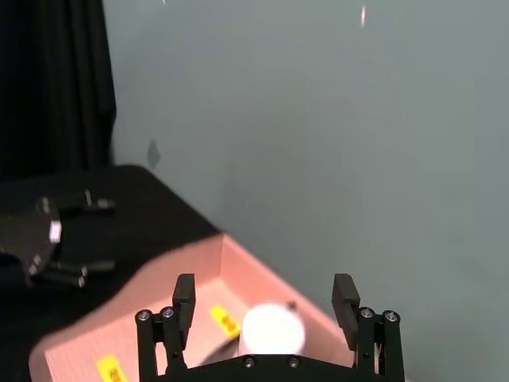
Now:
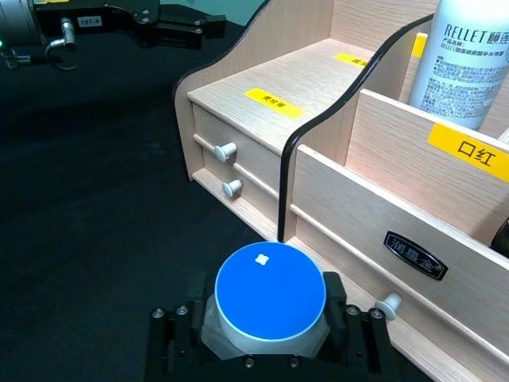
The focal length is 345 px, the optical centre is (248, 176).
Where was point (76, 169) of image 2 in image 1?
out of view
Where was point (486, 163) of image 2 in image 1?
out of view
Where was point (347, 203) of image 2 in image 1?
out of view
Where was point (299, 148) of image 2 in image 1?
out of view
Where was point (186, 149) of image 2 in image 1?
out of view
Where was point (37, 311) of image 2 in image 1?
out of view
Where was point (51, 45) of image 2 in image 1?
out of view
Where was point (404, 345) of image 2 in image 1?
out of view
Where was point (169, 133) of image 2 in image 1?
hidden
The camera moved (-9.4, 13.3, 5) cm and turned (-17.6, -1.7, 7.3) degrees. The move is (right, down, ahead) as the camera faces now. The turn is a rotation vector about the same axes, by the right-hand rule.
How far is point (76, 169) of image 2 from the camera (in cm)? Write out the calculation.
Same point in image 1: out of view, so can't triangulate
Depth ≈ 32.5 cm
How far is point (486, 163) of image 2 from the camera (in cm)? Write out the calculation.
Same point in image 1: out of view, so can't triangulate
Depth ≈ 17.2 cm
